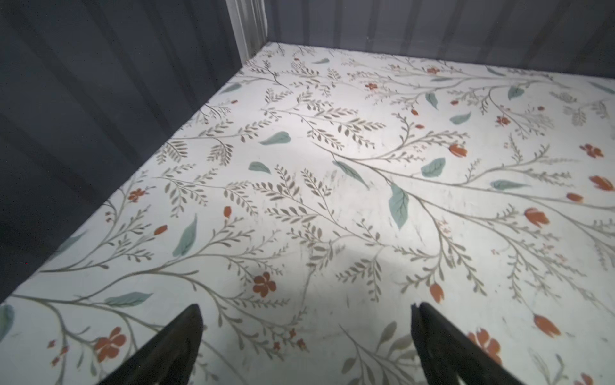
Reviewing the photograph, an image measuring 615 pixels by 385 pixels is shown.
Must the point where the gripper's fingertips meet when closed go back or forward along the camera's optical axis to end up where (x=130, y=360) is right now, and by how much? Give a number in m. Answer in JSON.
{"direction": "back", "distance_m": 0.030}

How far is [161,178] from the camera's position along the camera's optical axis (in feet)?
0.64

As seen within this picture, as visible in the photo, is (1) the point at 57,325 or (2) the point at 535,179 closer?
(1) the point at 57,325

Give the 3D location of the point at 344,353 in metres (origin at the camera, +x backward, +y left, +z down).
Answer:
(-0.116, -0.020, 0.081)

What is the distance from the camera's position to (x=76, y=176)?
0.21 metres

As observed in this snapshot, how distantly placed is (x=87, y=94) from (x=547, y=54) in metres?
0.56

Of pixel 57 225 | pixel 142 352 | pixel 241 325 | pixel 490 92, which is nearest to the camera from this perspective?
pixel 142 352

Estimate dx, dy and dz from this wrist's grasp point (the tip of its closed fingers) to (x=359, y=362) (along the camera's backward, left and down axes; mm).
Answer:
(-20, -28, 33)

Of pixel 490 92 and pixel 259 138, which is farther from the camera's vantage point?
pixel 490 92

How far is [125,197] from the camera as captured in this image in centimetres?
18.4

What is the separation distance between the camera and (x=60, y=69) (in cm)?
18.4

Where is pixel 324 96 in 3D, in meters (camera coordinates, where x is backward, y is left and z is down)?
(-0.261, -0.020, -0.109)

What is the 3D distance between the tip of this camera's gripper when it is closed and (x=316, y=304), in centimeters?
3.9

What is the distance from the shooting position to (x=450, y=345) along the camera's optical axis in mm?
71

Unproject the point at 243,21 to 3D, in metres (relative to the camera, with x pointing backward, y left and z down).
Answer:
(-0.370, 0.111, -0.274)

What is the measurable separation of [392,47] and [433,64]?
0.09 m

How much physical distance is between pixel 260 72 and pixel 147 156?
0.18 meters

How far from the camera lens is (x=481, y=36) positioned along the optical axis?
31.0 centimetres

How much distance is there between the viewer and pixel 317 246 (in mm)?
152

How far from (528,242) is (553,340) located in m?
0.06

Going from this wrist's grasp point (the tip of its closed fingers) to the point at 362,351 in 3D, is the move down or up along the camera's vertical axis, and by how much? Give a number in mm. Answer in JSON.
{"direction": "down", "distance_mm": 29}

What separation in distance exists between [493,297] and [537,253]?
48 mm

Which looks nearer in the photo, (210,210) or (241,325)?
(241,325)

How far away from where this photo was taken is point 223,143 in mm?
219

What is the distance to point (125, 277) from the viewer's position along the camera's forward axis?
14.5 centimetres

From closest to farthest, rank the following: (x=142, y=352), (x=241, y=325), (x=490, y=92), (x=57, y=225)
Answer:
1. (x=142, y=352)
2. (x=241, y=325)
3. (x=57, y=225)
4. (x=490, y=92)

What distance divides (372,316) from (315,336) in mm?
35
